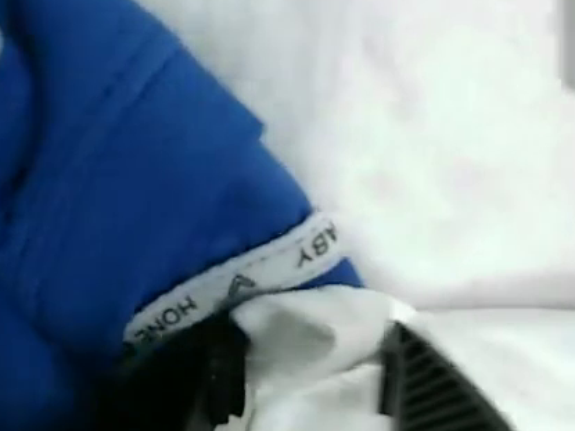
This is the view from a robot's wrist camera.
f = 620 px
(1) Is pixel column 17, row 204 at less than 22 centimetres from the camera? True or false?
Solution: true
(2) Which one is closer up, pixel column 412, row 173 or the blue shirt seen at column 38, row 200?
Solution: the blue shirt seen at column 38, row 200
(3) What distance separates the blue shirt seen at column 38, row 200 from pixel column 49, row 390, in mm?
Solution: 31 millimetres
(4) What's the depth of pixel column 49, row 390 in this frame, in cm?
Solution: 9.9 centimetres
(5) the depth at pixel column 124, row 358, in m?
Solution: 0.109 metres
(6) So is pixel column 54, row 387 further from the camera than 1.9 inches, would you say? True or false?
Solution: true
